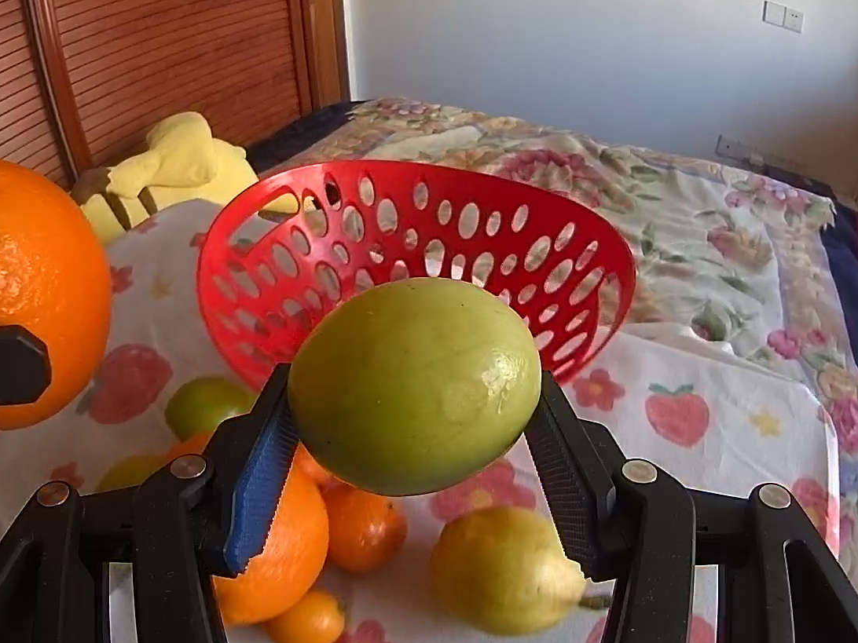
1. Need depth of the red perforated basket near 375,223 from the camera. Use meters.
0.369
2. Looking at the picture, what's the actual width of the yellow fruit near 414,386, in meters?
0.052
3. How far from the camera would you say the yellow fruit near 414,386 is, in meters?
0.086
